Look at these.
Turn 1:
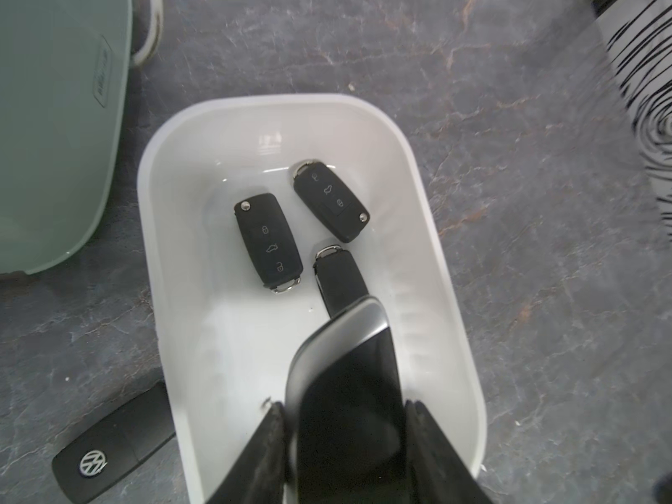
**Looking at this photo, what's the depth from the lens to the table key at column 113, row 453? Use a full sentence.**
The camera sees the table key at column 113, row 453 at a depth of 165 millimetres.

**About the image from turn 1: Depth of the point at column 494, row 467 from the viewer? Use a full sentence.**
The point at column 494, row 467 lies at roughly 232 millimetres from the camera.

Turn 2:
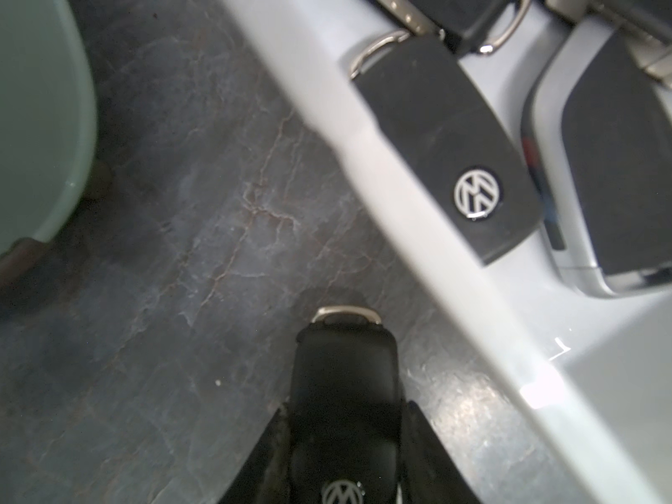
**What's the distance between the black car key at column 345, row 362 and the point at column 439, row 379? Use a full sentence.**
The vector from the black car key at column 345, row 362 to the point at column 439, row 379 has a length of 38 millimetres.

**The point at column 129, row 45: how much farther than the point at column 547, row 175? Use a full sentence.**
Along the viewing axis, the point at column 129, row 45 lies beyond the point at column 547, row 175 by 21 millimetres.

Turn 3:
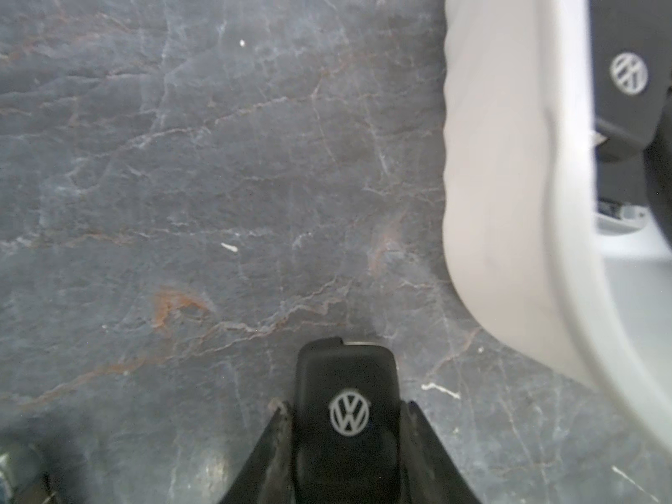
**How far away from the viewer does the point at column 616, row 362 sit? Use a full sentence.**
The estimated depth of the point at column 616, row 362 from the camera is 40 millimetres.

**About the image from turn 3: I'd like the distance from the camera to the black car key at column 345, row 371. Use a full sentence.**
The camera is separated from the black car key at column 345, row 371 by 87 millimetres.

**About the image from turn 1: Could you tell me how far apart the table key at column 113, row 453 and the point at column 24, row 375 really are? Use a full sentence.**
The distance of the table key at column 113, row 453 from the point at column 24, row 375 is about 72 millimetres.

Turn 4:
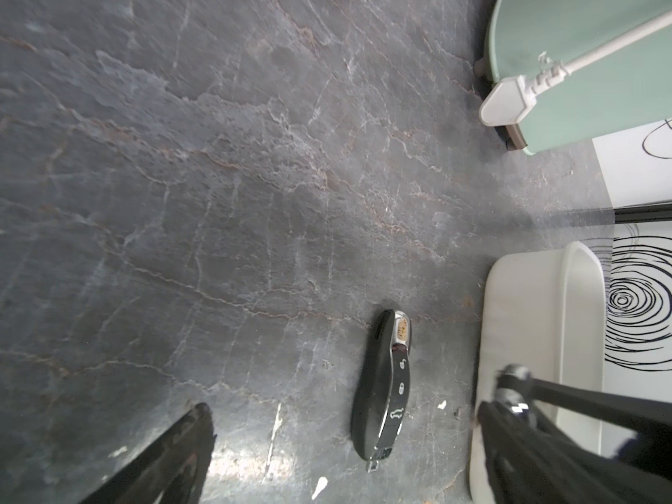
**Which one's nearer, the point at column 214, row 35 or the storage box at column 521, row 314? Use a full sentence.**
Of the point at column 214, row 35 and the storage box at column 521, row 314, the one in front from the camera's view is the point at column 214, row 35.

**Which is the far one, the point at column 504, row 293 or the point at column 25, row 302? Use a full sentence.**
Given the point at column 504, row 293 and the point at column 25, row 302, the farther one from the lens is the point at column 504, row 293.

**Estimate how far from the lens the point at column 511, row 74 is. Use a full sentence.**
The distance between the lens and the point at column 511, row 74 is 224 millimetres.

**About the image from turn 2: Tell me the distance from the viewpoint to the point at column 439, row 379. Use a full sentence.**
In camera coordinates, the point at column 439, row 379 has a depth of 95 millimetres.

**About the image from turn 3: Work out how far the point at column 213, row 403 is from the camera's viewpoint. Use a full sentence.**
The distance from the camera to the point at column 213, row 403 is 97 millimetres.

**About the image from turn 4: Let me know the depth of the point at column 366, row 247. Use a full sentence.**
Relative to the camera, the point at column 366, row 247 sits at a depth of 171 millimetres.

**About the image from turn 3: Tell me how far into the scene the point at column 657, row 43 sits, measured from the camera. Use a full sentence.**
The point at column 657, row 43 has a depth from the camera of 86 millimetres.

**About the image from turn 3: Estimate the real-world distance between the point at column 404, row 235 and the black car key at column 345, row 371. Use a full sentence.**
A straight line from the point at column 404, row 235 to the black car key at column 345, row 371 would be 51 millimetres long.

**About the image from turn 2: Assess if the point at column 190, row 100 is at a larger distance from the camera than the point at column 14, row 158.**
yep

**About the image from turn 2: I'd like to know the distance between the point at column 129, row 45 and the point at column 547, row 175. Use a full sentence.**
Taking depth into account, the point at column 129, row 45 and the point at column 547, row 175 are 141 millimetres apart.

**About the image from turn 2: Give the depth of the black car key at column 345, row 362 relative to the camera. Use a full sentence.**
The black car key at column 345, row 362 lies at roughly 80 millimetres from the camera.

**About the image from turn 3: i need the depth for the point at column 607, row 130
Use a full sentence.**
From where the picture was taken, the point at column 607, row 130 is about 83 millimetres away.

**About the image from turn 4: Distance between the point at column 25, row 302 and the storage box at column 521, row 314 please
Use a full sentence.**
The estimated distance from the storage box at column 521, row 314 to the point at column 25, row 302 is 279 millimetres.

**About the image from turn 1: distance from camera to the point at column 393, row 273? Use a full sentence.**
The point at column 393, row 273 appears at a camera distance of 224 millimetres.

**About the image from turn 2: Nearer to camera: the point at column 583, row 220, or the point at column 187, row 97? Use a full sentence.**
Of the point at column 583, row 220 and the point at column 187, row 97, the one in front from the camera's view is the point at column 583, row 220.

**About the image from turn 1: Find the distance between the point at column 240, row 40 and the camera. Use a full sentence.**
Measured from the camera, the point at column 240, row 40 is 253 millimetres away.

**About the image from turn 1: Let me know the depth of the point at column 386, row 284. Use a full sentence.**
The depth at the point at column 386, row 284 is 232 millimetres.

